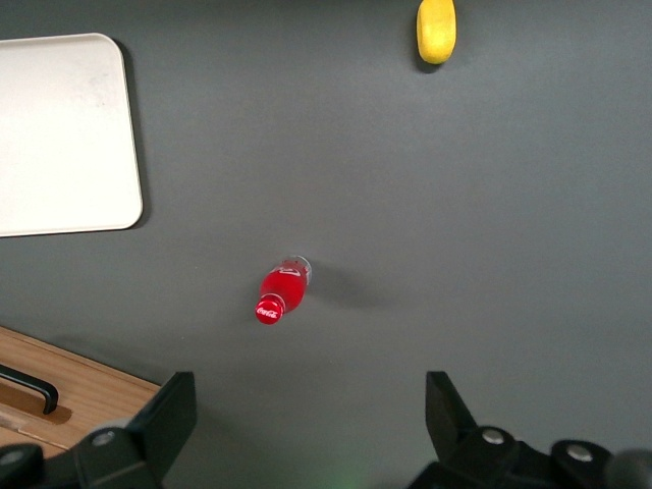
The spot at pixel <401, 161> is 0.0 cm above the table.
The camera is 57.3 cm above the table.
